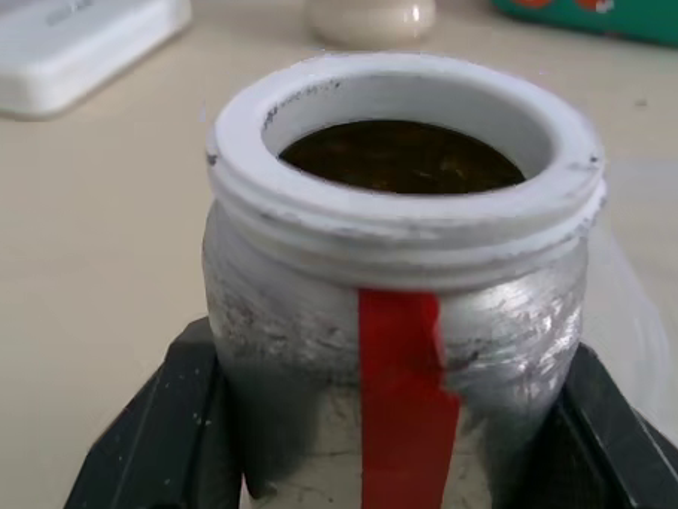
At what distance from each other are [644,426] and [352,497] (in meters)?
0.033

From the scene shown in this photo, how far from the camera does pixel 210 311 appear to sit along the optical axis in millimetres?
67

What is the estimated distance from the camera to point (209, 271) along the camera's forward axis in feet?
0.209

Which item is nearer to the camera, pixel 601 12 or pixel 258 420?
pixel 258 420

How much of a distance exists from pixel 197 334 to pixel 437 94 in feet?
0.139

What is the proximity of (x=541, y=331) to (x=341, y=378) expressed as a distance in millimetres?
21

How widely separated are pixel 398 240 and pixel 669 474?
0.122 ft

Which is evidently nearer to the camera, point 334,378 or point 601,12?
point 334,378

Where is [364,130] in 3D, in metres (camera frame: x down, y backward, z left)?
(-0.016, -0.077, -0.003)

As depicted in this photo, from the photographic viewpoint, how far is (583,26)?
1.505ft

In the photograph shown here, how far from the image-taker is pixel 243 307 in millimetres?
61

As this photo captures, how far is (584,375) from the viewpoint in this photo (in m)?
0.070

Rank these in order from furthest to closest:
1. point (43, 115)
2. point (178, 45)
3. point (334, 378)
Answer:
point (178, 45), point (43, 115), point (334, 378)

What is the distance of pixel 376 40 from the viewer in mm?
406

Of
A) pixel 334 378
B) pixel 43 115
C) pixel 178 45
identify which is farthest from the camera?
pixel 178 45

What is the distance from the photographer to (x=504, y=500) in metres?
0.073

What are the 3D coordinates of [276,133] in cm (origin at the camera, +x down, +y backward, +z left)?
(-1.4, -6.9, 0.7)

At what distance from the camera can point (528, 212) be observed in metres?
0.055

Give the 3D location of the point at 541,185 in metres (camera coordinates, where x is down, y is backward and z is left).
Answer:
(-0.007, -0.058, -0.020)

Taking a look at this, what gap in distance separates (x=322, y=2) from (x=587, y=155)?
387 mm

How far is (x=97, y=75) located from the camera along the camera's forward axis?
1.079 feet

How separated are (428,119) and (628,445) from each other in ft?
0.145
